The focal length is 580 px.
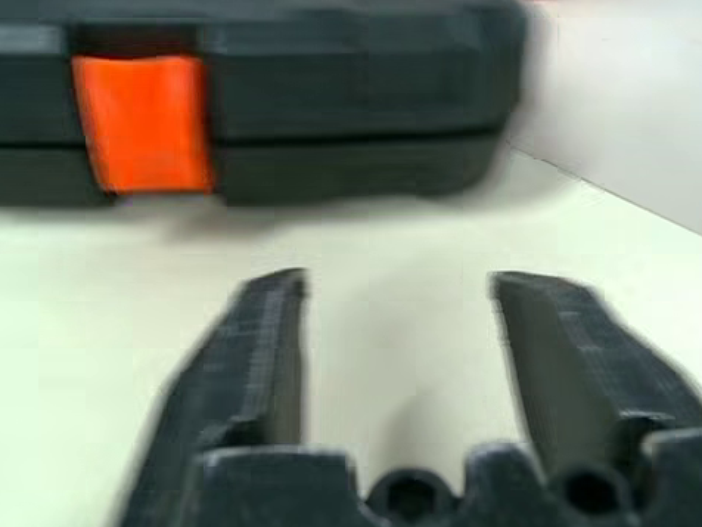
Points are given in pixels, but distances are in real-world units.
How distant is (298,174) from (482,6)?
72 mm

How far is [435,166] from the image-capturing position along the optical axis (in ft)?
0.592

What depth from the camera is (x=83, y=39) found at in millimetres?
148

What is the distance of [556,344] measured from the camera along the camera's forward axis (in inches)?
3.01

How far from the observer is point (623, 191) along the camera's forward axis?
212 mm

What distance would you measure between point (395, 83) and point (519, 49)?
3.9 cm

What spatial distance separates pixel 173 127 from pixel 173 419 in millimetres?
106

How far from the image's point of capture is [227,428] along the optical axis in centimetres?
6.7

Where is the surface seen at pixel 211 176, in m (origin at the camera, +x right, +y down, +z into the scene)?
(-0.041, -0.026, 0.171)

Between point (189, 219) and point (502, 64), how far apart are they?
0.106 m

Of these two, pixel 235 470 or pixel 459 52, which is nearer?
pixel 235 470

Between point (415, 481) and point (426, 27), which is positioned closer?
point (415, 481)

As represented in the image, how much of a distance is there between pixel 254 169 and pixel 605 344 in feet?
0.399

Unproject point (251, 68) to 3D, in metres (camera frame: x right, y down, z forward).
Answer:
(-0.025, -0.050, 0.150)

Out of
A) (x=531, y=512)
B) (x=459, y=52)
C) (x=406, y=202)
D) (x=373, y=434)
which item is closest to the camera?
(x=531, y=512)

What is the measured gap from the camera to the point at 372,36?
0.507ft

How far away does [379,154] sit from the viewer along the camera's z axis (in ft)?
0.568

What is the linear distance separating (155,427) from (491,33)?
14.0 centimetres

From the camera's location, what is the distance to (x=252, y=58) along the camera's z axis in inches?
5.83

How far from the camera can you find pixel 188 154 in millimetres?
160

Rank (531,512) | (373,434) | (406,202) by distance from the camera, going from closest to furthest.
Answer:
1. (531,512)
2. (373,434)
3. (406,202)

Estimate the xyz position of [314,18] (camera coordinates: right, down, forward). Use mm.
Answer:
(-9, -66, 156)

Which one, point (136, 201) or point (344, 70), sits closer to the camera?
point (344, 70)
